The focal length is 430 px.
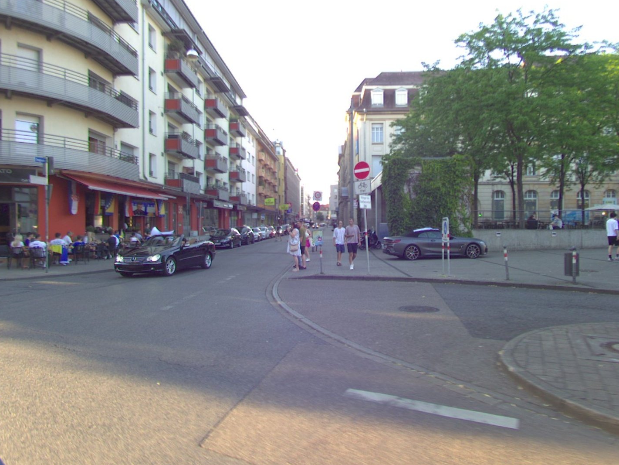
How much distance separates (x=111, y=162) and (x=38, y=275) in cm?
774

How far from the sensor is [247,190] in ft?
209

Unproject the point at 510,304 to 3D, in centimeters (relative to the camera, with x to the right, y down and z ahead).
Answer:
(411, 142, 892)

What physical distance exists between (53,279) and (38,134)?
8275mm

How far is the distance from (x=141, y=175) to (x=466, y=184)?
762 inches

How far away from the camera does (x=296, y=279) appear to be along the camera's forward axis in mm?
13729

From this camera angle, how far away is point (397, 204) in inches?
909

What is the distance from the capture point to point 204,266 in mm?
16400

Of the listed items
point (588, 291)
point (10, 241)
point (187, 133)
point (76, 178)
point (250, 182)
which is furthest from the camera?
point (250, 182)

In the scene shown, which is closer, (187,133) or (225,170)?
(187,133)

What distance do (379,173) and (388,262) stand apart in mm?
44298

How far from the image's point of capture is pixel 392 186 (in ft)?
75.6

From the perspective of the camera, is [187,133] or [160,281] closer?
[160,281]

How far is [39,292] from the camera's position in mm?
10596

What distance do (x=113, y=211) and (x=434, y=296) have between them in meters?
19.7

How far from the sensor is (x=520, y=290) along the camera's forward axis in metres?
11.0

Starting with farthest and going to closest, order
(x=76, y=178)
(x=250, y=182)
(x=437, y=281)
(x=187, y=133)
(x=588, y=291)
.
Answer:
(x=250, y=182) > (x=187, y=133) > (x=76, y=178) > (x=437, y=281) > (x=588, y=291)

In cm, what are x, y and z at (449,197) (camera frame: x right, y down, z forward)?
(743, -179, 2303)

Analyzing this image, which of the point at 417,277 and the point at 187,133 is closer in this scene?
the point at 417,277

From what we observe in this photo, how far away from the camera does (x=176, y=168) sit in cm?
3427

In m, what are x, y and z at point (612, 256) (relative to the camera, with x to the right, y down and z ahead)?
(13.07, 0.99, 18.76)

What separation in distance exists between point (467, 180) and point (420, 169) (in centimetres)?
253

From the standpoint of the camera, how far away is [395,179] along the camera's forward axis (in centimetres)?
2299
